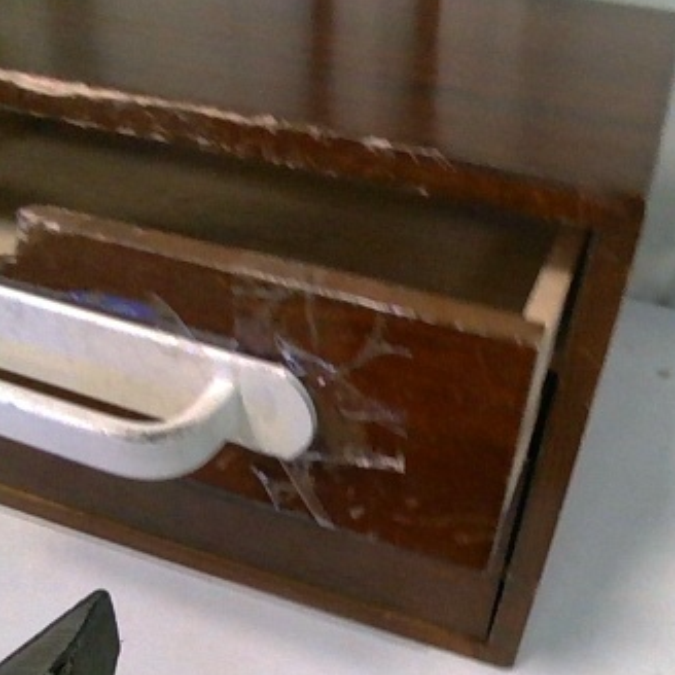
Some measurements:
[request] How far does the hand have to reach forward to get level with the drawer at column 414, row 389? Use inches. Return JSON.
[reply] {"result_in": 4.1}
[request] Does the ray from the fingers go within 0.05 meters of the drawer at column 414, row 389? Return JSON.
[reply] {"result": true}
